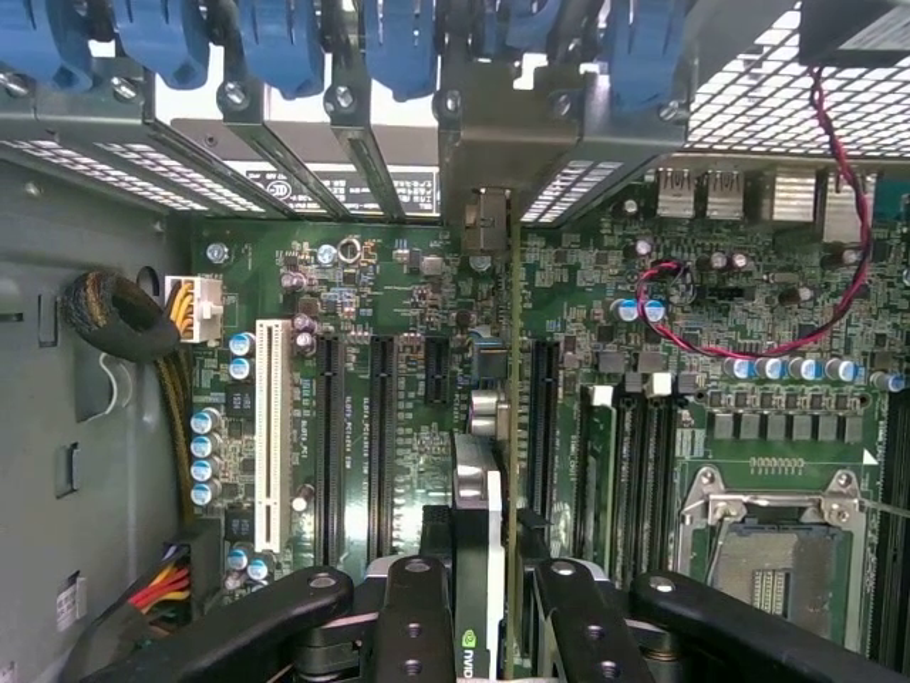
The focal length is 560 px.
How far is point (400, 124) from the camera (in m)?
0.11
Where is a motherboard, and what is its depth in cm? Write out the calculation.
Location: (725, 470)
Edges: (196, 409), (888, 417)
Apparent size = sqrt((888 - 196)^2 + (417 - 409)^2) = 692 px
Real size ≈ 27.3 cm
Distance = focal length * real size / apparent size = 560 * 27.3 / 692 = 22.1 cm
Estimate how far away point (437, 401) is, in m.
0.21
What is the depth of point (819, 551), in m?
0.22
